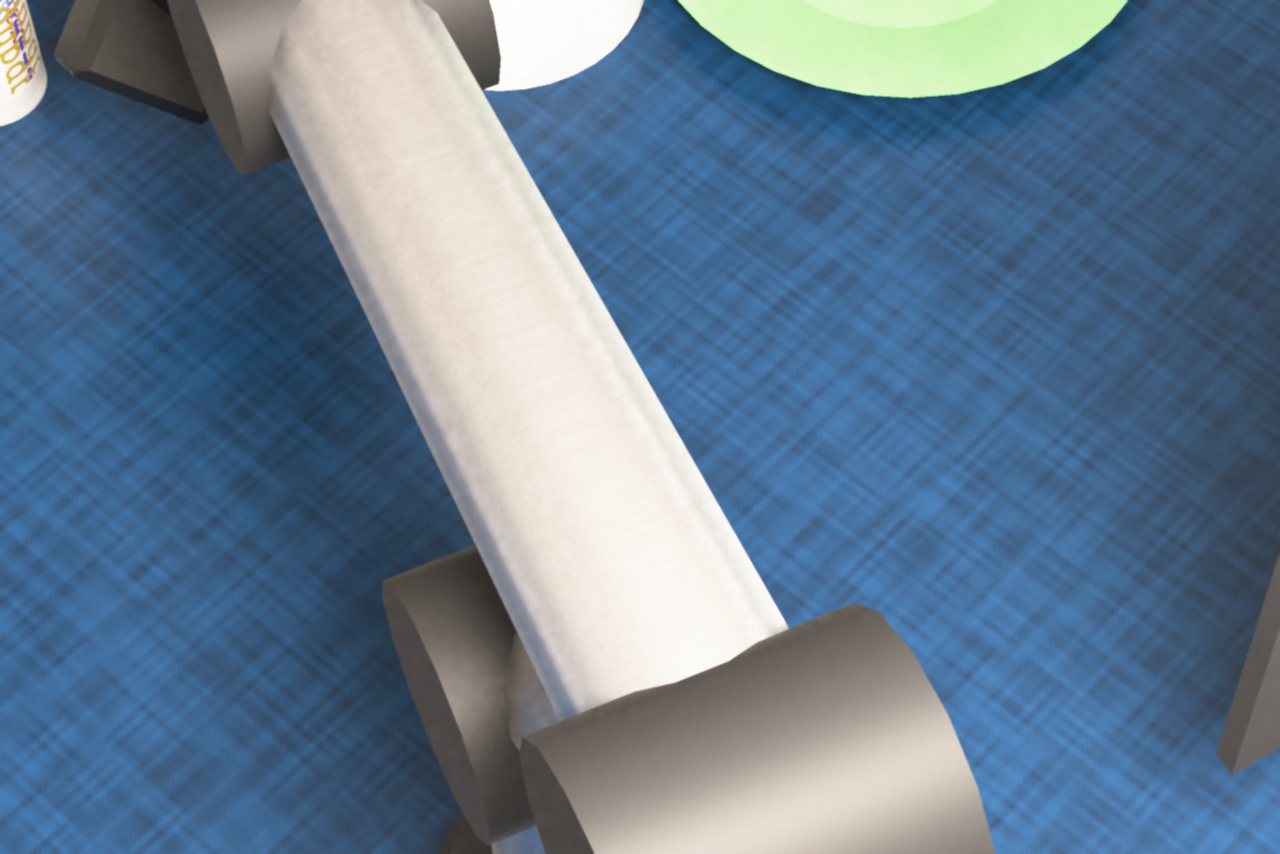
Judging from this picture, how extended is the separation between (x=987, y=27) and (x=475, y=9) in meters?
0.336

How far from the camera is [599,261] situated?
1.132 meters

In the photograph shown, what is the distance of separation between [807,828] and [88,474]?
50.0cm

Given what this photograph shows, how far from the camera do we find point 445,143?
0.828 meters

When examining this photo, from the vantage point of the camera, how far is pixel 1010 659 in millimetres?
1035

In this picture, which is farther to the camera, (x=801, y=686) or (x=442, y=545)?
(x=442, y=545)

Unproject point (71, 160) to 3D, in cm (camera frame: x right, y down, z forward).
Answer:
(-22.1, -10.4, 116.3)

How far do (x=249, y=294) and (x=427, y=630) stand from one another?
36.4 centimetres

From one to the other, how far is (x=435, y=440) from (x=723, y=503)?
12.04 inches

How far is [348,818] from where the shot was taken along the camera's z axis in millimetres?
1006

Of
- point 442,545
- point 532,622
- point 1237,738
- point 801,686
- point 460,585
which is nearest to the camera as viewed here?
point 801,686

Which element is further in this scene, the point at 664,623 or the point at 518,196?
the point at 518,196

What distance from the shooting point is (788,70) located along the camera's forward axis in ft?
3.811

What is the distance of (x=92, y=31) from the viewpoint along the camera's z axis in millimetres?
1038

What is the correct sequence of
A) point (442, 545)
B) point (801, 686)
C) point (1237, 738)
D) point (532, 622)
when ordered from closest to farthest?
point (801, 686) → point (532, 622) → point (1237, 738) → point (442, 545)

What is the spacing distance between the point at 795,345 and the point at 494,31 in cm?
24.1

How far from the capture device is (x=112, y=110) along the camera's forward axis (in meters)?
1.176

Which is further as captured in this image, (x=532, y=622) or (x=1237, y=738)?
(x=1237, y=738)

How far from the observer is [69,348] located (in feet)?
3.654

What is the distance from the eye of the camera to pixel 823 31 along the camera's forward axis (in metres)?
1.180

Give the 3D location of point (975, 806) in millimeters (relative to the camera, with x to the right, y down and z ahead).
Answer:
(74, 83, 656)

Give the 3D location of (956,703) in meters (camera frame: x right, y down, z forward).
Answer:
(0.108, 0.095, 1.026)

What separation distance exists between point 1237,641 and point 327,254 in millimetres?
368
